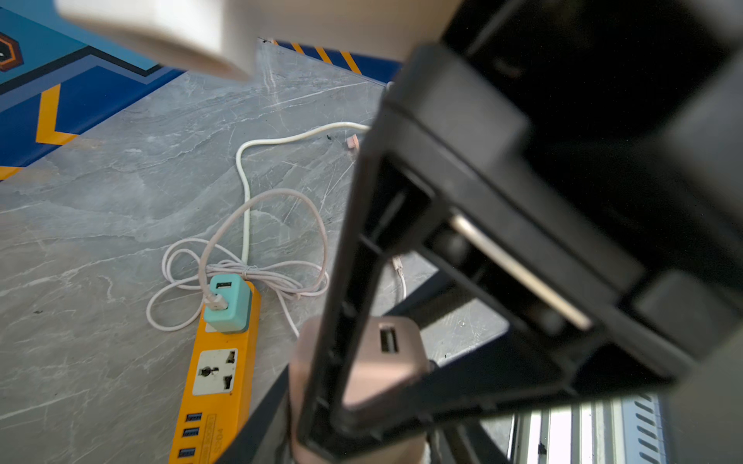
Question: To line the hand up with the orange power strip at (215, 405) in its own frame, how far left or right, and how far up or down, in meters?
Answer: The in-plane displacement from the gripper axis to the orange power strip at (215, 405) amounts to 0.127 m to the left and 0.140 m down.

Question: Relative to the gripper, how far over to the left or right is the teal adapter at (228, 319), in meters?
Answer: For the teal adapter at (228, 319): 0.114 m to the left.

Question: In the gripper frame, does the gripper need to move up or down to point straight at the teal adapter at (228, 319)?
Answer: To aim directly at the teal adapter at (228, 319), the end effector must shift, in its own frame, down.

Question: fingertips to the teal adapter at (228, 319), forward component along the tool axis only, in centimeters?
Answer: Close to 10.2 cm.

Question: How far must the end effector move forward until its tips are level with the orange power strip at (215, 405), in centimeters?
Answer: Estimated 7.3 cm.

